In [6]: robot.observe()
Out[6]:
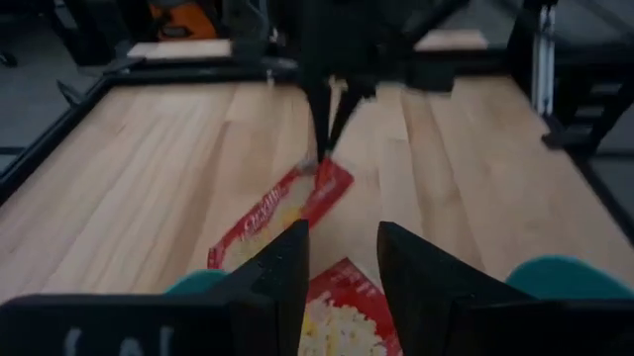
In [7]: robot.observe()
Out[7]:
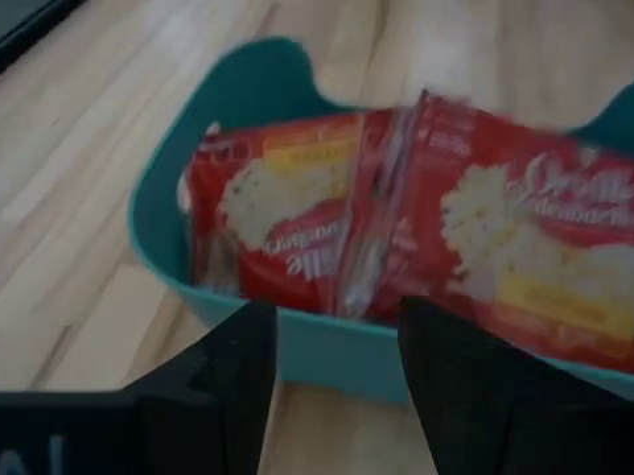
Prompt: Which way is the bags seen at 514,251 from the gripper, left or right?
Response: right

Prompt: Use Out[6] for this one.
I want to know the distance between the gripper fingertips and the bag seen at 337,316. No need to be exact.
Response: 11 centimeters

